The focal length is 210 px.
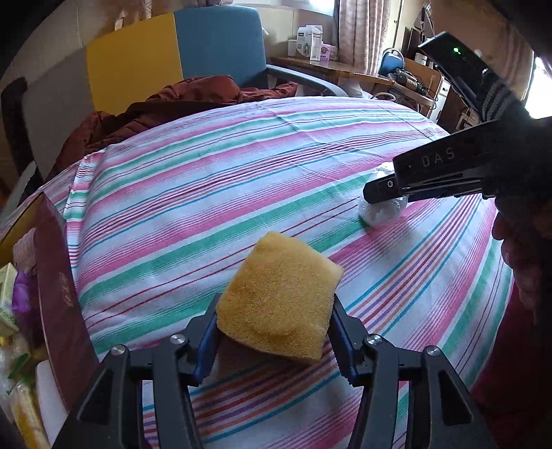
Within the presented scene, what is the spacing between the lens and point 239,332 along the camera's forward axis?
0.294ft

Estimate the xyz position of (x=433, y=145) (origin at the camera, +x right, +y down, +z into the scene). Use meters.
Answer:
(0.078, -0.047, 0.075)

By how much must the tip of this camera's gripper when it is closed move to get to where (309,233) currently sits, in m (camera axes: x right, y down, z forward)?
(0.028, -0.041, 0.038)

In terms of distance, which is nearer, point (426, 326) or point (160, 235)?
point (426, 326)

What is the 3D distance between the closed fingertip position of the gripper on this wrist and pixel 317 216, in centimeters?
8.5

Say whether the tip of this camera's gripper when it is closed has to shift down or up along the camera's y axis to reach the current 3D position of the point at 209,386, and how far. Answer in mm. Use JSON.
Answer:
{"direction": "down", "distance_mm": 49}

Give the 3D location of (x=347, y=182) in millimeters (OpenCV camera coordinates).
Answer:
(79, -64, 214)

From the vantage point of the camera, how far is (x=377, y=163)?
0.247 m

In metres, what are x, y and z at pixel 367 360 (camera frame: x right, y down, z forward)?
(0.037, 0.047, 0.068)

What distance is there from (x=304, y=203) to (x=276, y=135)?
141mm

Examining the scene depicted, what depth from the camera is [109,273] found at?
0.134 meters

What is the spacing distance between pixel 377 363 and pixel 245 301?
65 millimetres

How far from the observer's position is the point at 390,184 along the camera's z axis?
0.135m

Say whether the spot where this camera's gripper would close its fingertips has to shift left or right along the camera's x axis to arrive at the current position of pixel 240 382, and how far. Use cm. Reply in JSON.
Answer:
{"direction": "left", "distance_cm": 1.9}

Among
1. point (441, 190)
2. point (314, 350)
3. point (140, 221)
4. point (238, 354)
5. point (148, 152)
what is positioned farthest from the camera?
point (148, 152)

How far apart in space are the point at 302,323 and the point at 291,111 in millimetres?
360

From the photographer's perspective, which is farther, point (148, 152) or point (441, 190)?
point (148, 152)

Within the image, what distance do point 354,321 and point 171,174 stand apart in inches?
8.76

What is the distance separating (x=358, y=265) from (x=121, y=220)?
217 millimetres

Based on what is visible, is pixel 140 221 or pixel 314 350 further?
pixel 140 221

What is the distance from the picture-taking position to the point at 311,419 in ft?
0.288

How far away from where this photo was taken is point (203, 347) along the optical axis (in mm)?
73

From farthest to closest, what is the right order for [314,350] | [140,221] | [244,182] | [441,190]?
1. [244,182]
2. [140,221]
3. [441,190]
4. [314,350]

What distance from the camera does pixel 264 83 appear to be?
75.7cm

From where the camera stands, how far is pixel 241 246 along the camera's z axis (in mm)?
159

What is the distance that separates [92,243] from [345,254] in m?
0.231

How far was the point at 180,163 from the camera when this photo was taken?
22.2 cm
